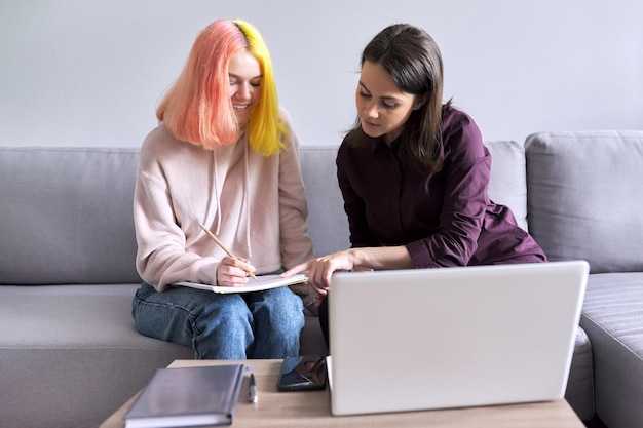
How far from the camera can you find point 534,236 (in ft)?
5.96

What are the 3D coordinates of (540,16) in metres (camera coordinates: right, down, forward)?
(0.70, -0.63, 2.09)

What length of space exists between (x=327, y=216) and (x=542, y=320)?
0.99 metres

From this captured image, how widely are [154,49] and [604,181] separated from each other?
4.57 feet

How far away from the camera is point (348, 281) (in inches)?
31.1

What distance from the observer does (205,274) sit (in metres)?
1.34

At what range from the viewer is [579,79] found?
2.13 metres

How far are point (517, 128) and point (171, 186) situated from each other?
3.97 feet

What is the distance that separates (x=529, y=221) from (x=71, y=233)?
1273 millimetres

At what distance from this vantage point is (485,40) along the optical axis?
209 centimetres

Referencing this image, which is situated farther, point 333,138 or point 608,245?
point 333,138

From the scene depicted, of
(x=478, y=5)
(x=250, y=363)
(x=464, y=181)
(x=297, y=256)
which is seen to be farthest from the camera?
(x=478, y=5)

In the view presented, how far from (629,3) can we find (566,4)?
0.68ft

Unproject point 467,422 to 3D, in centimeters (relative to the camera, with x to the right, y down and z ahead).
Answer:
(19, 27, 85)

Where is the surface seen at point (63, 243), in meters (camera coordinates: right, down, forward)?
(-0.70, 0.08, 1.77)

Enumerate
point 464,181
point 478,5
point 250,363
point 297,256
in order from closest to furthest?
point 250,363 < point 464,181 < point 297,256 < point 478,5

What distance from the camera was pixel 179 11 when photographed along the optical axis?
2.03 metres

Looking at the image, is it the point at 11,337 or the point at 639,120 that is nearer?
the point at 11,337

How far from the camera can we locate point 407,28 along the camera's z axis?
131 cm

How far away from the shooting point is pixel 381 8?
206cm

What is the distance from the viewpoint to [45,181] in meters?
1.79

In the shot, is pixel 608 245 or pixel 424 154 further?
pixel 608 245

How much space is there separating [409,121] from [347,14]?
80 cm
